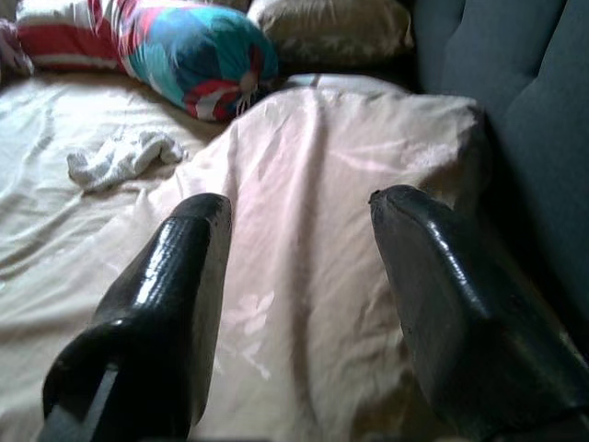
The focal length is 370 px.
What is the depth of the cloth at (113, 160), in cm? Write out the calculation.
True span ≈ 17.9 cm
Opposite edges: (71, 177), (172, 139)
Span in pixels = √((172 − 71)² + (177 − 139)²) = 108 px
Depth = focal length × true span ÷ span in pixels = 370 × 17.9 ÷ 108 = 61.3 cm
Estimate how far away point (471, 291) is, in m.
0.059
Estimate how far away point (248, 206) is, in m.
0.362
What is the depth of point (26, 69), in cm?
102.2
